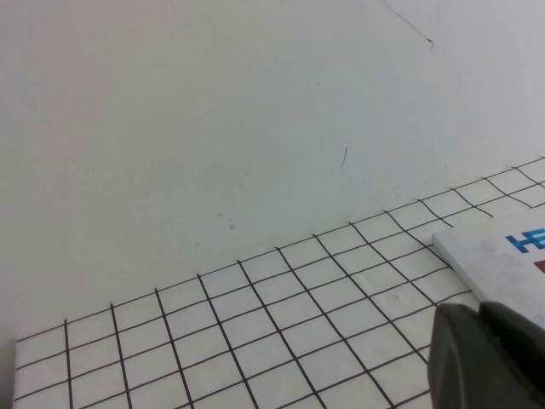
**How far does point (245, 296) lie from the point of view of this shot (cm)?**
58.3 centimeters

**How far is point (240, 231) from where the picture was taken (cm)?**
62.5 centimeters

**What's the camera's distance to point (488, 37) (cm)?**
62.5 centimeters

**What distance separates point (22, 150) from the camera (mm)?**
480 millimeters

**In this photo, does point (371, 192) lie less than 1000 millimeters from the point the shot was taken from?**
yes

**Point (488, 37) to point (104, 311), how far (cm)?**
55.9 centimeters

